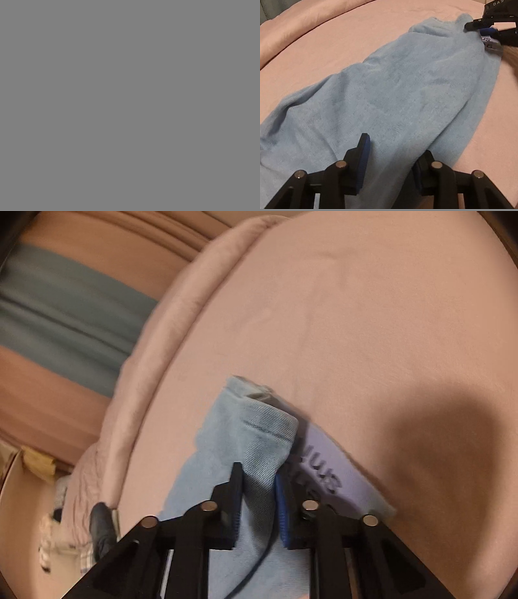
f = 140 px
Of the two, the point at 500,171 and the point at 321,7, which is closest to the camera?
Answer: the point at 500,171
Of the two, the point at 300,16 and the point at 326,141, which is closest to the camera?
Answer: the point at 326,141
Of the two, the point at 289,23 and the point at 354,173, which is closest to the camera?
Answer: the point at 354,173
